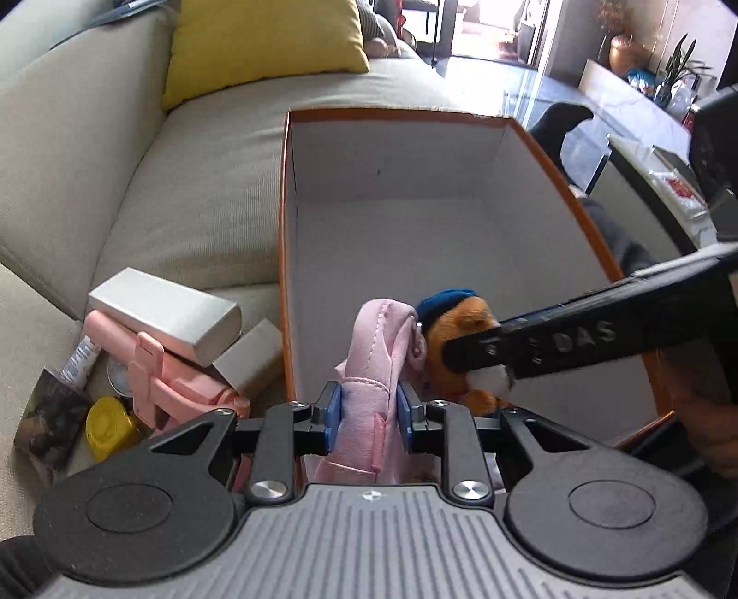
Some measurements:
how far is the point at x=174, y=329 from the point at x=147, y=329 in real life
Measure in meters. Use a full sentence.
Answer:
From the point at x=147, y=329 to the point at x=174, y=329 it is 0.027 m.
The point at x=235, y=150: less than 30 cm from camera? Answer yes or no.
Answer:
No.
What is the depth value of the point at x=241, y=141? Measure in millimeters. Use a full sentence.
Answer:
Relative to the camera, the point at x=241, y=141 sits at a depth of 394 mm.
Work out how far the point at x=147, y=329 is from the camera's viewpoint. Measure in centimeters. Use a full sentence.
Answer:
The camera is separated from the point at x=147, y=329 by 22.1 cm.
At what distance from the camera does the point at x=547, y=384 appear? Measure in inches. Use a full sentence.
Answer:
The camera sees the point at x=547, y=384 at a depth of 9.4 in.
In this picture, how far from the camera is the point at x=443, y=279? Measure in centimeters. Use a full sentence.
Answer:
The distance from the camera to the point at x=443, y=279 is 27.6 cm.
